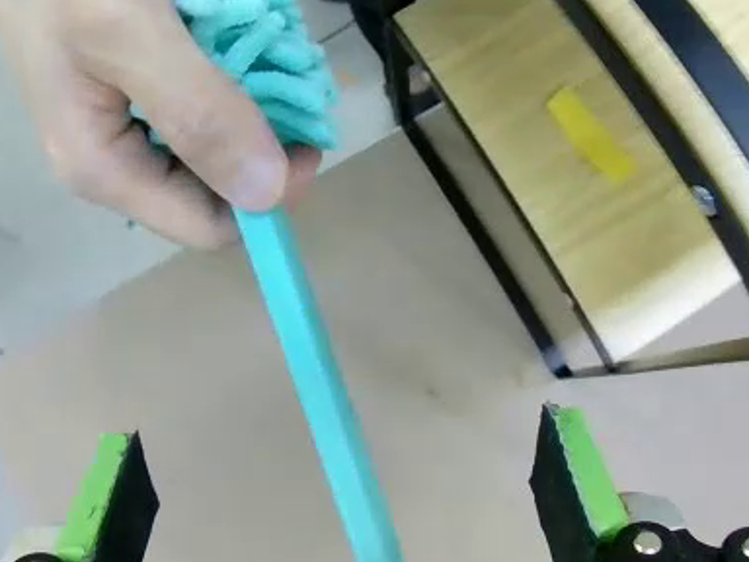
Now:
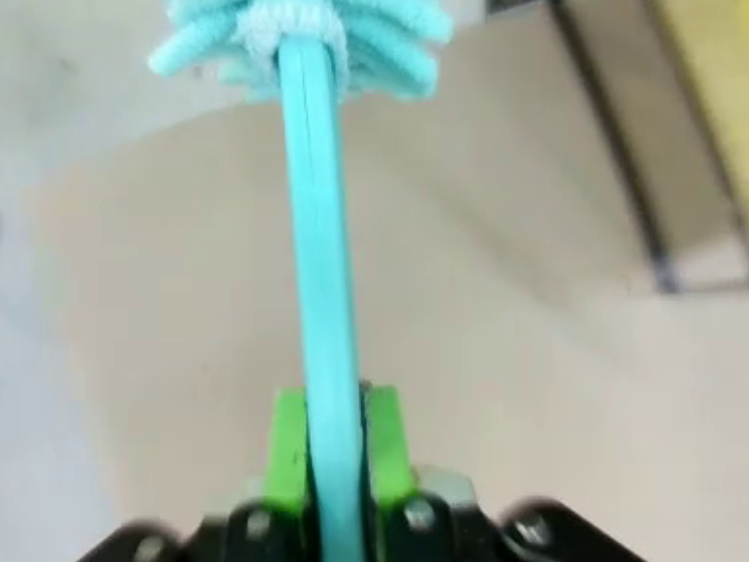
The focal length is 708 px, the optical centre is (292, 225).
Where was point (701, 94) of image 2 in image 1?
[519, 209]
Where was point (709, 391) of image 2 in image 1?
[623, 455]
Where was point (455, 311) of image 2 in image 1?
[364, 432]
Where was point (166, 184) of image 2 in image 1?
[86, 360]
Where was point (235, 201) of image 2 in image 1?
[148, 367]
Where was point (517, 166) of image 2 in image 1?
[397, 289]
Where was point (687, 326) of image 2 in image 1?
[589, 401]
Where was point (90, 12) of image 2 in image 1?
[19, 180]
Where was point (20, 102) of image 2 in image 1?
out of view
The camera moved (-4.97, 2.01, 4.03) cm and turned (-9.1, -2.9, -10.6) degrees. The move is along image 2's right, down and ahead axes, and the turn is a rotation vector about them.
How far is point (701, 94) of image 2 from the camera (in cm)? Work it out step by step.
Match in image 1: (519, 209)
Lens distortion: too large to triangulate
Depth by eye ~ 25.9 cm
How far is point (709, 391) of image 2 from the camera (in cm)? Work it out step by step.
Match in image 1: (623, 455)
Lens distortion: too large to triangulate
Depth by eye ~ 38.6 cm
